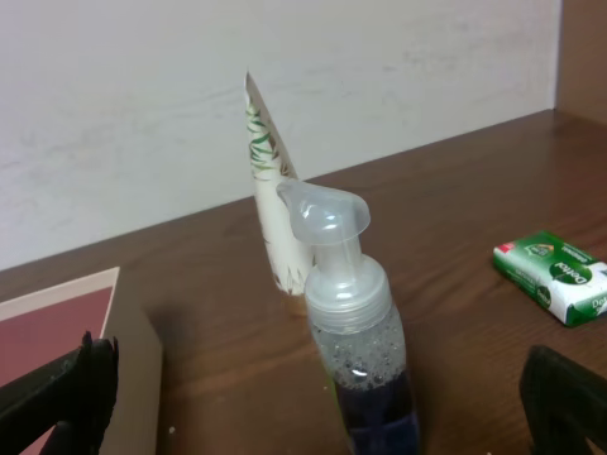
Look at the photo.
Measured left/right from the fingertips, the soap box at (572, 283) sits 7 inches to the right.
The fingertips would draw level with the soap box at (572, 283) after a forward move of 7 inches.
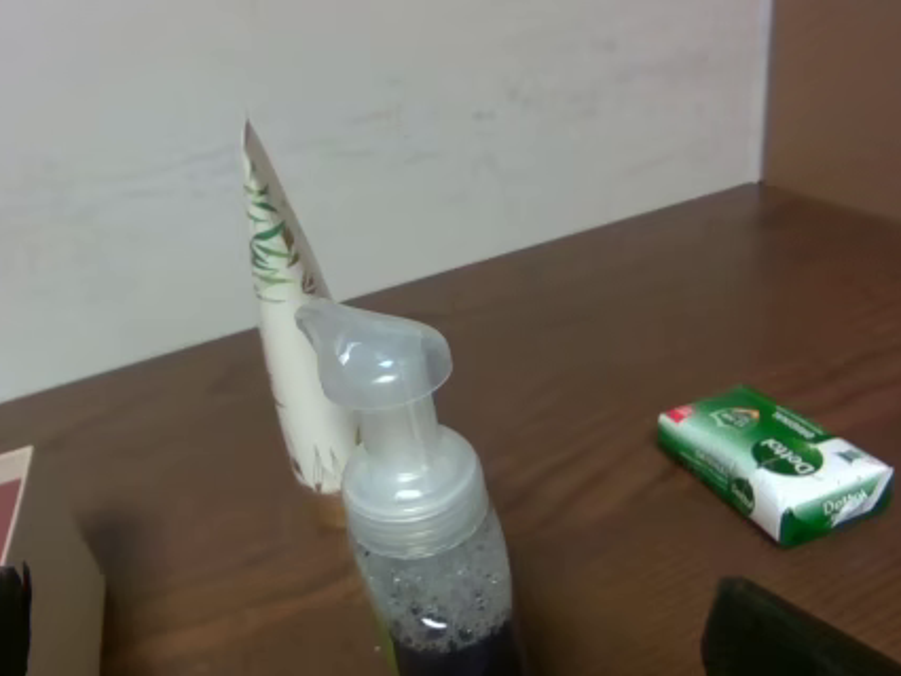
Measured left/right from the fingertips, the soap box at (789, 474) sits 7 inches to the right.
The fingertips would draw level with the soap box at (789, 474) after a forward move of 7 inches.
